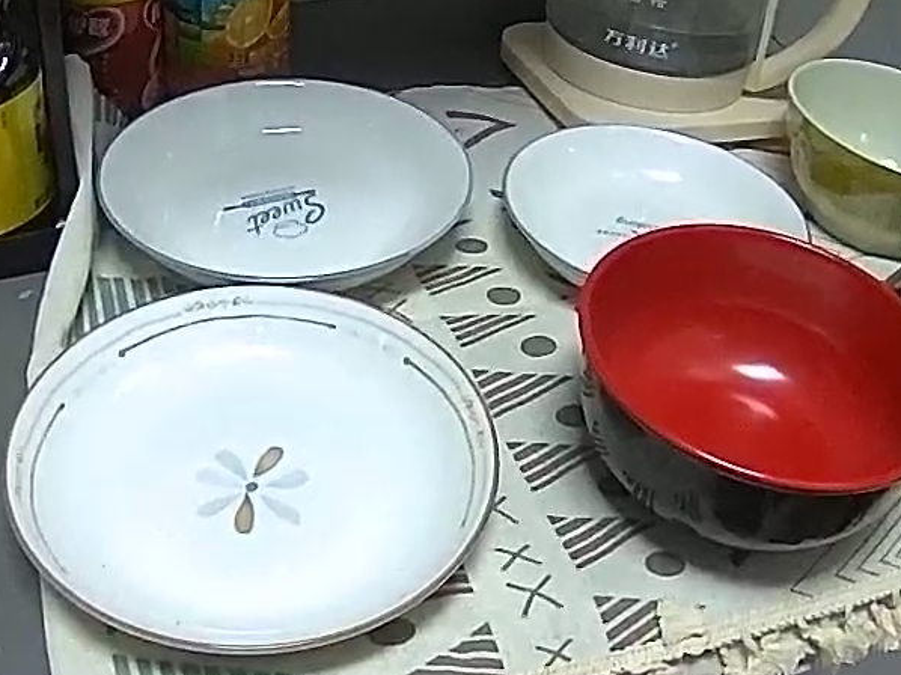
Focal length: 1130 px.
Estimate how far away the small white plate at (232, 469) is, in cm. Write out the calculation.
True span ≈ 20.3 cm
Edge pixels: (6, 470), (496, 470)
Span in pixels = 496 - 6 = 490 px
Depth = focal length * true span / span in pixels = 1130 * 20.3 / 490 = 46.8 cm
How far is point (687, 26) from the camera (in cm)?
65.9
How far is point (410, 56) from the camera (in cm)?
75.9
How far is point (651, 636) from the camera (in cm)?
45.1
